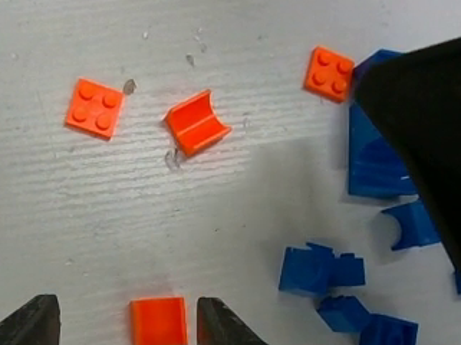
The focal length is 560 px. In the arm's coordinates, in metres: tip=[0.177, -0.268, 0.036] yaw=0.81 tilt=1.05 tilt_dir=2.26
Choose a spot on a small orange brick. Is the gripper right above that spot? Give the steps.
Small orange brick: at (94, 109)
Spot straight below the gripper: (117, 313)
Error right in the image ≈ -0.009 m
Error up in the image ≈ 0.066 m
Image right, in the arm's axes = (cos(yaw), sin(yaw)) = (cos(0.81), sin(0.81)) = (0.689, 0.724)
Image up, in the arm's axes = (-sin(yaw), cos(yaw)) = (-0.724, 0.689)
Move = error right × image right + error up × image up = -0.009 × (0.689, 0.724) + 0.066 × (-0.724, 0.689) = (-0.054, 0.039) m
New position = tip + move = (0.177, -0.268) + (-0.054, 0.039) = (0.123, -0.229) m
Distance to move = √((-0.054)² + 0.039²) = 0.067 m
Lined up (within 0.02 m)? 0.067 ≥ 0.02, so no
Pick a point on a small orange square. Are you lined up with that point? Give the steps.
Small orange square: at (331, 68)
Spot straight below the gripper: (117, 313)
Error right in the image ≈ 0.078 m
Error up in the image ≈ 0.089 m
Image right, in the arm's axes = (cos(yaw), sin(yaw)) = (cos(0.81), sin(0.81)) = (0.689, 0.724)
Image up, in the arm's axes = (-sin(yaw), cos(yaw)) = (-0.724, 0.689)
Move = error right × image right + error up × image up = 0.078 × (0.689, 0.724) + 0.089 × (-0.724, 0.689) = (-0.011, 0.118) m
New position = tip + move = (0.177, -0.268) + (-0.011, 0.118) = (0.166, -0.150) m
Distance to move = √((-0.011)² + 0.118²) = 0.119 m
Lined up (within 0.02 m)? 0.119 ≥ 0.02, so no
